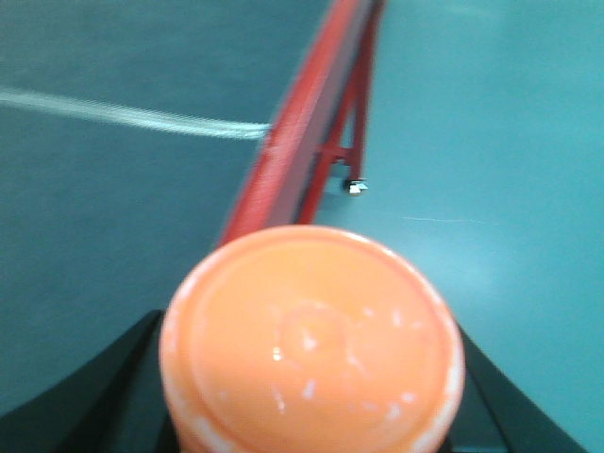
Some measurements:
How far back from the lens is the spot at pixel column 194, row 229? No need to be exact. Answer: 43 cm
Could you check which is nearer to the camera, the spot at pixel column 579, row 99 or the orange cylinder seen at column 311, row 341? Answer: The orange cylinder seen at column 311, row 341
Please tell me the depth of the spot at pixel column 270, row 192 as seen from the camera. No need to be exact. Answer: 46 cm
Looking at this photo, what's the depth of the spot at pixel column 447, row 375? No need to be exact. Answer: 8 cm
Depth check: which is nearer the camera, the spot at pixel column 164, row 394 or the spot at pixel column 39, row 294? Answer: The spot at pixel column 164, row 394
is the spot at pixel column 69, row 243 closer than 80 cm to the camera
(Y/N) Answer: Y
Could you work out the distance between the orange cylinder seen at column 311, row 341 and the spot at pixel column 164, row 394? No need to be exact. Answer: 3 cm
Kindly provide the distance between the spot at pixel column 69, row 243 and the spot at pixel column 39, row 294. No need to be exact. Answer: 5 cm
